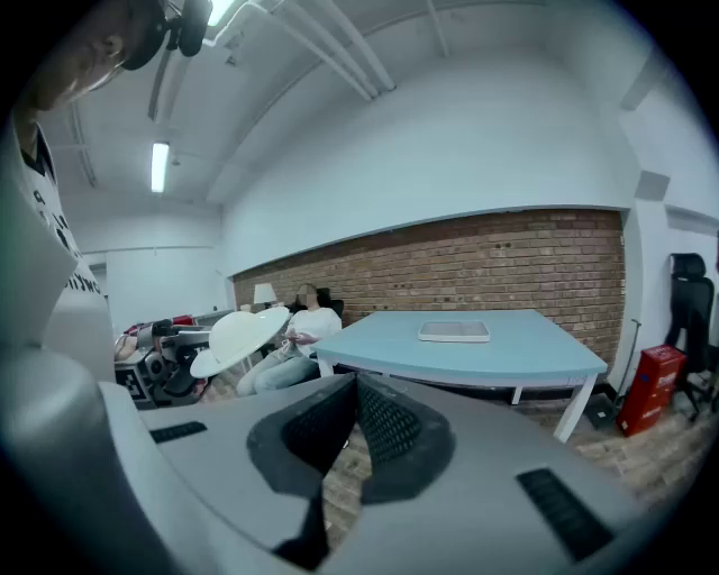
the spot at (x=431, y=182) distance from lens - 1.02 m
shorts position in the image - not in frame
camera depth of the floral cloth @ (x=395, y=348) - not in this picture
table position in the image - (x=506, y=349)
